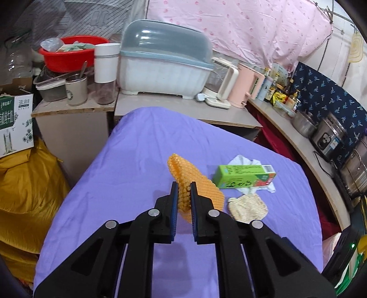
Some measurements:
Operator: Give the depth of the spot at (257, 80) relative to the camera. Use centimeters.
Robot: Roughly 59.2 centimeters from the viewpoint.
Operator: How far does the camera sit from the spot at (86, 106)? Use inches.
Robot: Estimated at 14.8 inches.
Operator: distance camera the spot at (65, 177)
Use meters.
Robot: Estimated at 0.505 meters.
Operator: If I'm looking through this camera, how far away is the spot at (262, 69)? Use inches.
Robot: Estimated at 33.3 inches.
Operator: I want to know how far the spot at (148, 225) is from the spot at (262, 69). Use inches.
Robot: Looks like 47.2 inches.
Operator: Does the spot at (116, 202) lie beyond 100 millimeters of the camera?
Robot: yes
